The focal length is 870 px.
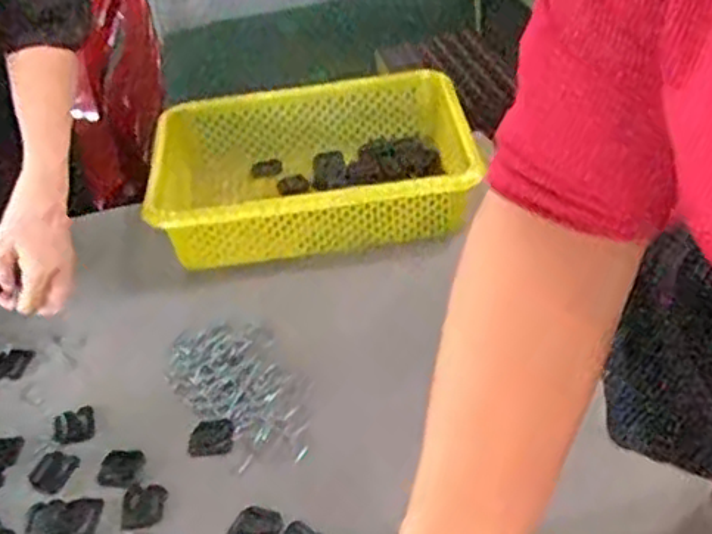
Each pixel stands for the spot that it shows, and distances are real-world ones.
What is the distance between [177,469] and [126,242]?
1.183ft

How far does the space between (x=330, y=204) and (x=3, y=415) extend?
15.03 inches

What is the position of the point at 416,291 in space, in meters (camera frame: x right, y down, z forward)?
(0.068, 0.027, 0.983)

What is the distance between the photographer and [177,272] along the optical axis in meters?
0.994

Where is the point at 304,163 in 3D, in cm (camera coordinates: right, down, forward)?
(-6.7, -13.5, 113.1)

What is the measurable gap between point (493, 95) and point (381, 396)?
1.530 metres

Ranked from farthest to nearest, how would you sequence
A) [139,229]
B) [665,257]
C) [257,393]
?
[139,229] > [257,393] > [665,257]

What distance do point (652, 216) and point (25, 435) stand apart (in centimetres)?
61.1

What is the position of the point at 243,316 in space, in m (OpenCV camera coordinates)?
(-0.117, 0.052, 0.910)

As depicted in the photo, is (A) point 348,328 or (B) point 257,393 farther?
(A) point 348,328

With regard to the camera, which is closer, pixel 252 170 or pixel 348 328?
pixel 348 328

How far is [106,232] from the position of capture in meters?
1.019

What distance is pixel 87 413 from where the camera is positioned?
0.796 meters

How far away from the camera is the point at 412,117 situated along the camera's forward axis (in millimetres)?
1139

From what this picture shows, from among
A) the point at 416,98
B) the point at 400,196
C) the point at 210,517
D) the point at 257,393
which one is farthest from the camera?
the point at 416,98

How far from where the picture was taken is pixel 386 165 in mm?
1139

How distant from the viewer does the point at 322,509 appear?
0.894 m

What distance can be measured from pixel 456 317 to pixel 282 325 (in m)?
0.537

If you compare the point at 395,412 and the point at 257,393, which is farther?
the point at 395,412

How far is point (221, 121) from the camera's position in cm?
112.0

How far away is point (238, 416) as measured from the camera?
78.8cm

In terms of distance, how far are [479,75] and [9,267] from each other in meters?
1.823

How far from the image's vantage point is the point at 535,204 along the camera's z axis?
413 mm
